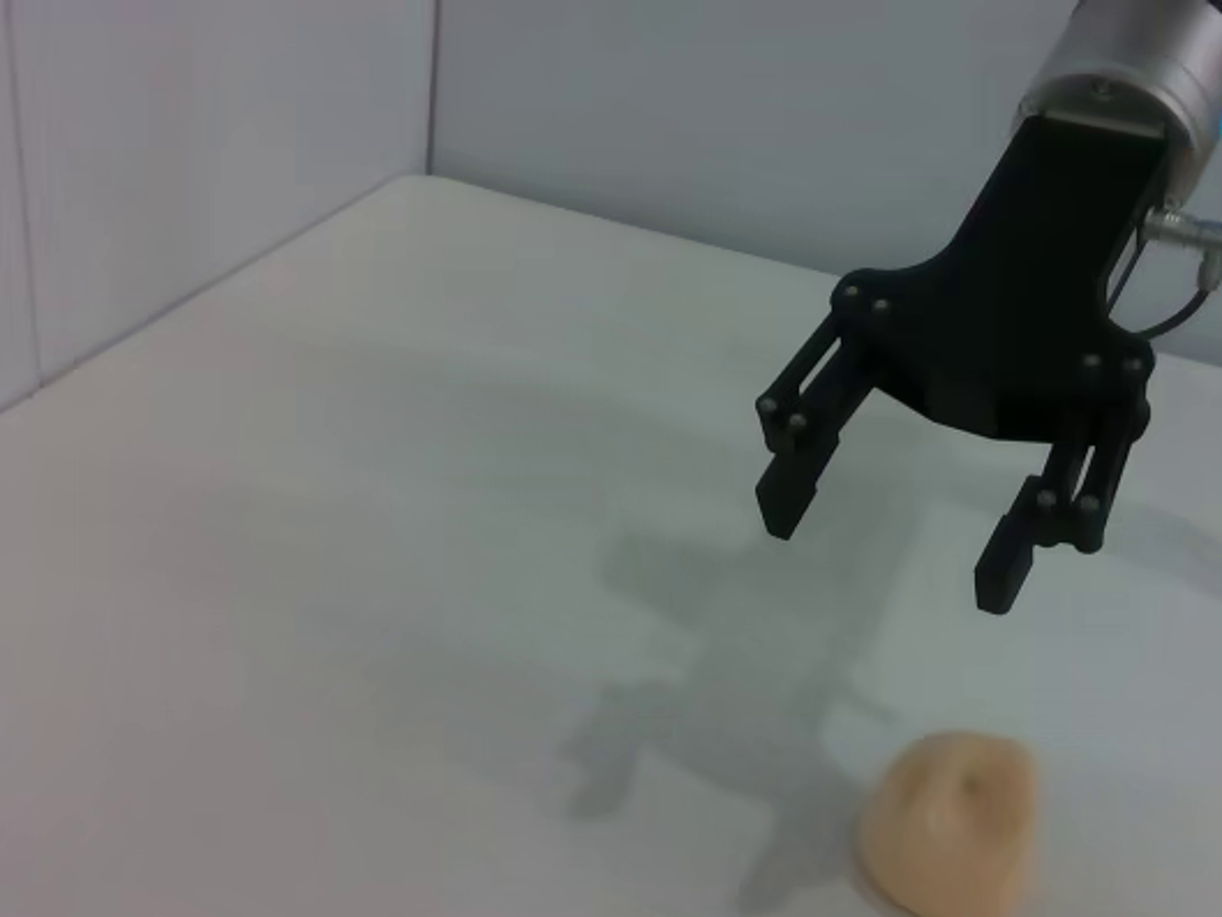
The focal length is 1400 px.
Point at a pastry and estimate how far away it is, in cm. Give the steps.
Position in the image: (952, 828)
Edges: (859, 815), (1033, 840)
Size in the image = sqrt((1033 - 859)^2 + (840 - 815)^2) = 176 px
True size: about 5.5 cm
Distance = focal length * true size / size in the image = 1400 * 5.5 / 176 = 43.8 cm
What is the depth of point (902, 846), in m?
0.42
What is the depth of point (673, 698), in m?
0.50
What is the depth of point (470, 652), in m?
0.50
